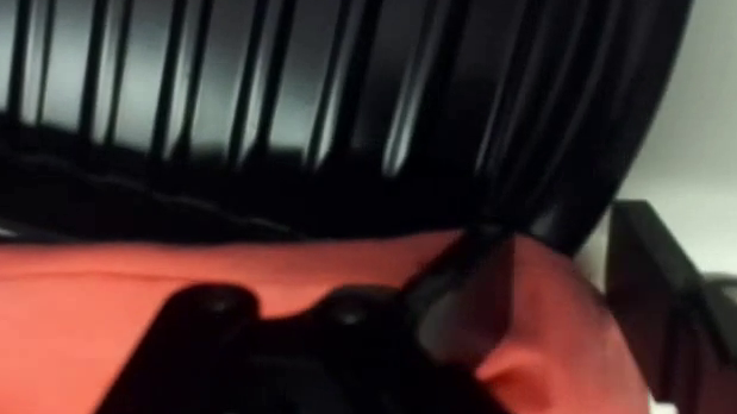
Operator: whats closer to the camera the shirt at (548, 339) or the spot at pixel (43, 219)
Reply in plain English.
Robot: The shirt at (548, 339) is in front.
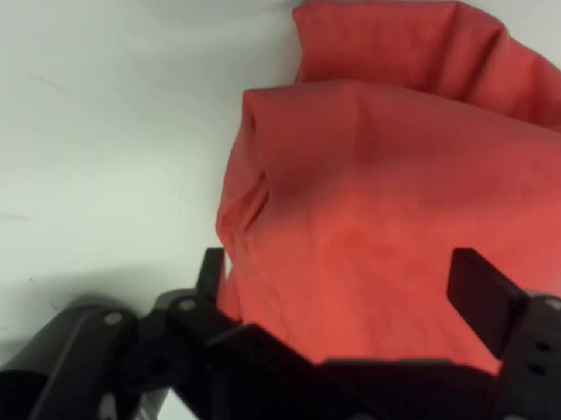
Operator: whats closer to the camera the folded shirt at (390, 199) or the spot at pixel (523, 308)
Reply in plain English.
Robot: The spot at pixel (523, 308) is in front.
